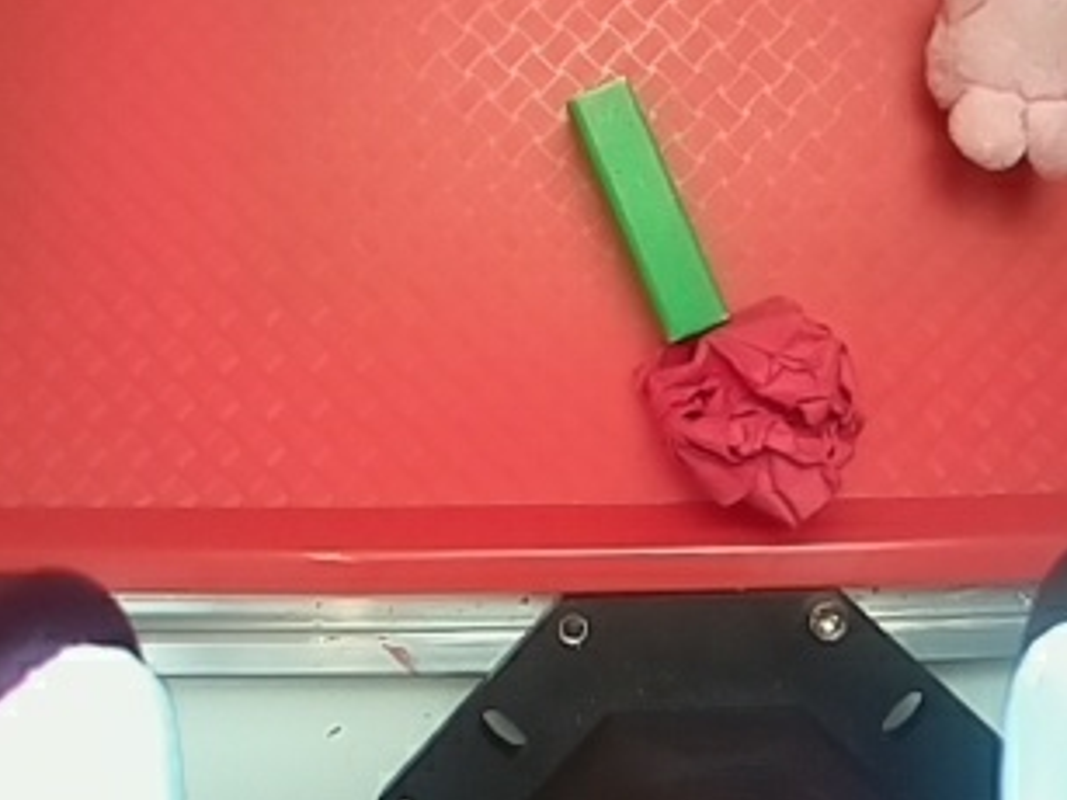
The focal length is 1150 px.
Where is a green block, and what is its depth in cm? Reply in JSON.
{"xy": [644, 210], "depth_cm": 27.5}
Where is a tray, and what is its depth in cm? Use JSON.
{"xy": [189, 81], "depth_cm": 30.9}
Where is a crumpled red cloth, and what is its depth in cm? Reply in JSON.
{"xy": [752, 408], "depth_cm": 26.4}
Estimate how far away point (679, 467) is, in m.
0.292
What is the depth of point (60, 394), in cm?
30.2
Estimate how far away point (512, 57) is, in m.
0.302
